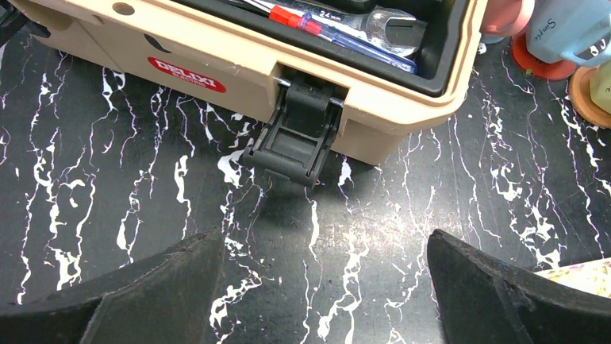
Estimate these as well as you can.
Suppose a camera move to centre the red coaster at (x=555, y=71) is too small. Which side of centre will the red coaster at (x=555, y=71) still be on, left or right?
A. right
B. left
Answer:
A. right
After flipping this image so top swaps with bottom, is the pink cup at (x=501, y=21) on the right or left?
A. left
B. right
Answer:
B. right
To hide the blue cup at (x=570, y=23), which half of the photo should you cover, the right or left?
A. right
B. left
Answer:
A. right
Viewing the camera frame through a mirror by mistake, on which side of the gripper would the blue cup at (x=570, y=23) seem to be, right or left?
A. right
B. left
Answer:
B. left
